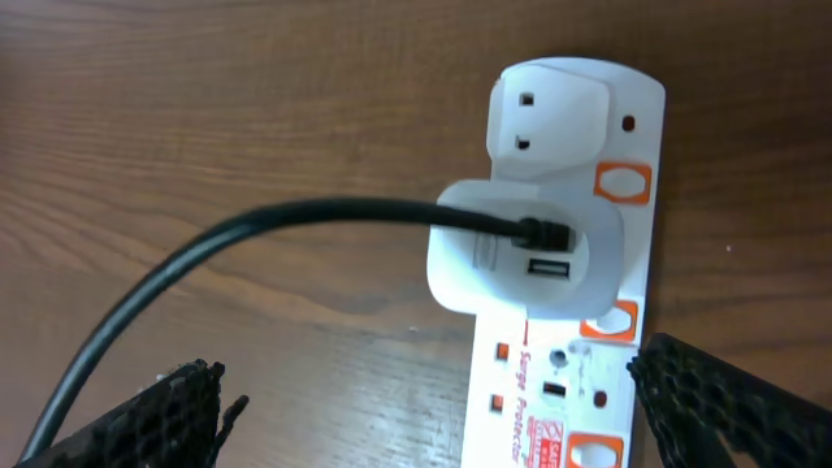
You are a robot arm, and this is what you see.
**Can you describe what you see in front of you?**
A white power strip with orange-framed switches lies on a brown wood-grain surface. White plug-in units are fitted to its upper part, and a black cable runs from one of them off toward the lower left. Two dark, textured gripper fingers show at the bottom corners.

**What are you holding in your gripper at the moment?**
I'm not holding anything; my gripper's dark fingers are open.

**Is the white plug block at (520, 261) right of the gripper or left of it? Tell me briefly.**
Right, no doubt.

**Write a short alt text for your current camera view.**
A robot gripper's view of a white surge-protector strip on a wooden surface, with a black cable plugged into a white adapter.

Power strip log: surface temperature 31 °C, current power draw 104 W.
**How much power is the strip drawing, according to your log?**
The log puts the strip's current power draw at 104 W.

